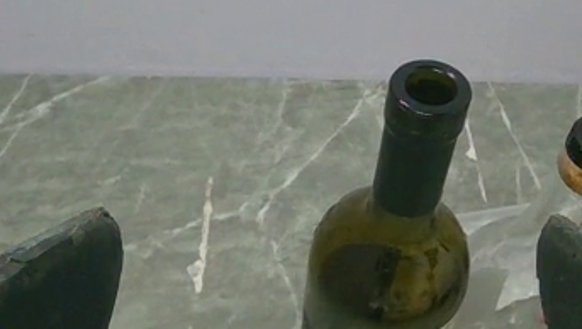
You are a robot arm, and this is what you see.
### i need the depth for the spot at 162,272
Roughly is fine.
21 inches

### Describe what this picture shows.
An open green glass bottle is seen between two dark gripper fingers, against a grey-green marble-patterned surface with a plain pale area at the top.

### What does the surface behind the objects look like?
It is a grey-green, marble-like surface with pale veins running across it.

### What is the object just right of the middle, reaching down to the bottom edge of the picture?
An open green glass bottle

### How much greater is the camera distance to the spot at 226,209 than to the dark green bottle at 386,289? Roughly is fine.
11 inches

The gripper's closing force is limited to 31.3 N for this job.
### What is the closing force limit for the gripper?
The gripper's closing force is limited to 31.3 N.

### How much distance separates the camera from the spot at 508,70? Roughly is fine.
27 inches

